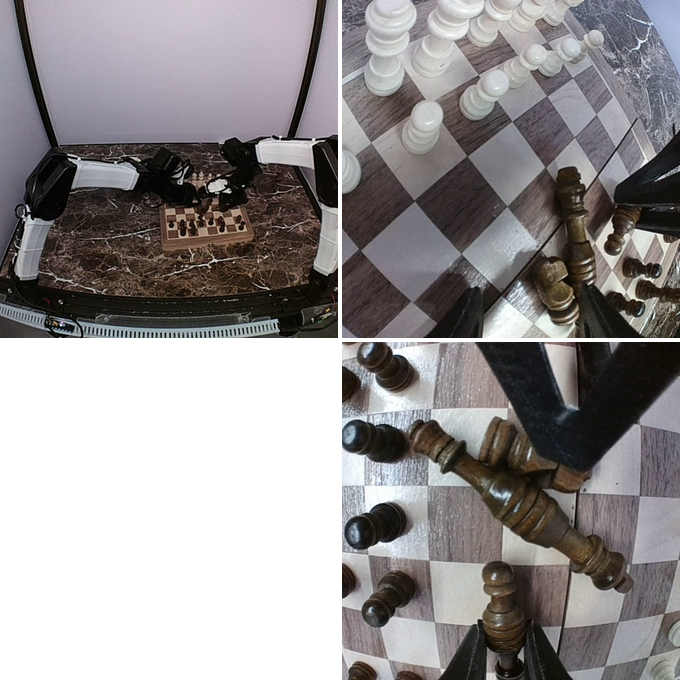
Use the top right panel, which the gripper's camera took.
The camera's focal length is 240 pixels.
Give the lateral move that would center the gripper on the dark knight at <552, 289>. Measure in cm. right 1.0 cm
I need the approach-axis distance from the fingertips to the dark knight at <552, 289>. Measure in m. 0.010 m
